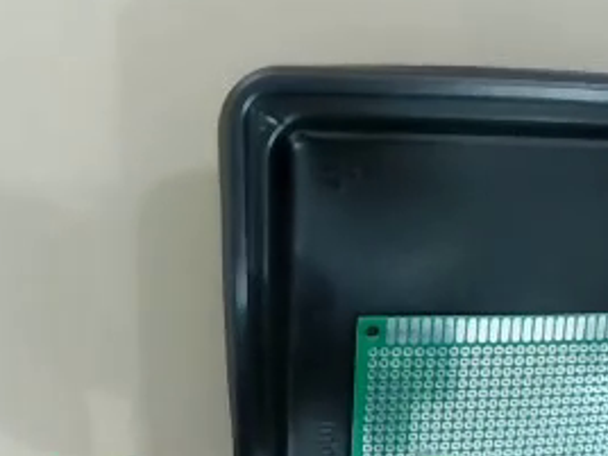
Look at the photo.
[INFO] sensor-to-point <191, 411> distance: 0.174 m
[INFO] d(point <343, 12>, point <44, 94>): 0.061 m
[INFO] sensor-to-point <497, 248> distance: 0.169 m
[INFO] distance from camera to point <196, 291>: 0.167 m
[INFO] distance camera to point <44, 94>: 0.155 m
